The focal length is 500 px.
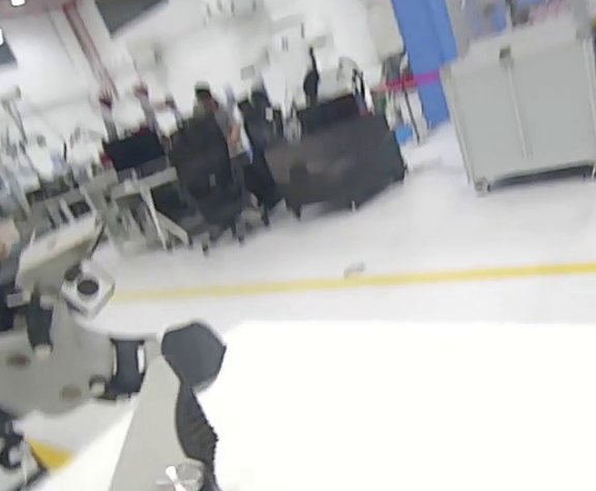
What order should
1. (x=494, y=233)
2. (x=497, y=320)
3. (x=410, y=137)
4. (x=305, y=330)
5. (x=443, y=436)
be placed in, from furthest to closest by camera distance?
(x=410, y=137) > (x=494, y=233) > (x=497, y=320) > (x=305, y=330) > (x=443, y=436)

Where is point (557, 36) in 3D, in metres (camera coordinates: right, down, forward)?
(1.513, -1.244, 2.815)

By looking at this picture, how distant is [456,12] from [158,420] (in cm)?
363.9

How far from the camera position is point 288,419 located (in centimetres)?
54.7

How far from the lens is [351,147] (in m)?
4.14

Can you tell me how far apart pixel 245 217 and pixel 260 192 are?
0.37m

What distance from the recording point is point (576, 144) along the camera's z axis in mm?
2918

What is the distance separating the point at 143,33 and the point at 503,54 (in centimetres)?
471.7

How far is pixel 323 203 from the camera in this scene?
4.28m

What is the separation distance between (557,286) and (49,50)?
667.6 centimetres

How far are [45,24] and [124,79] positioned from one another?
1066mm

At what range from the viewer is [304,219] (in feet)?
15.19

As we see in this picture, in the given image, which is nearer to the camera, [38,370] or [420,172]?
[38,370]

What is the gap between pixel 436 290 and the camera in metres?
2.28

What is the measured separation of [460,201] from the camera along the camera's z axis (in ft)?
11.14

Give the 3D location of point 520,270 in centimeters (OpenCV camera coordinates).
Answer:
(101.9, 9.2, 211.6)

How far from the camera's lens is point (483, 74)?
3.16 m

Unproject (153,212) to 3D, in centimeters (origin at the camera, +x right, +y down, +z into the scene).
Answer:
(-124.5, -29.1, 492.5)

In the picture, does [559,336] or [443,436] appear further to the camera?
[559,336]

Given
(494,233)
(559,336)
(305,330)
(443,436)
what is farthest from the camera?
(494,233)

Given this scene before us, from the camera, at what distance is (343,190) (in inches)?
162.76

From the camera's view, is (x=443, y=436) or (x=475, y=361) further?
(x=475, y=361)

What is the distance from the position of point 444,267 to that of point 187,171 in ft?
9.02
